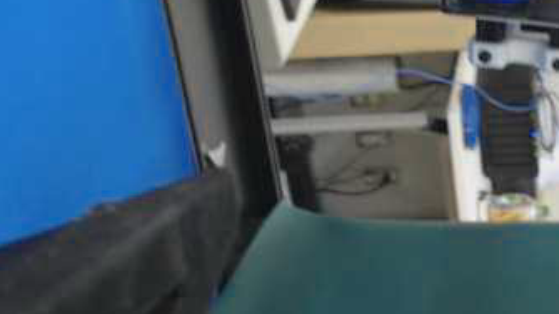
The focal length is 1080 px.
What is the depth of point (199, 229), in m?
0.133
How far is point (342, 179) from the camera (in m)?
3.193
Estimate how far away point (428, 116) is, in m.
2.433
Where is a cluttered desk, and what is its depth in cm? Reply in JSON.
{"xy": [356, 35], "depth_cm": 249.3}
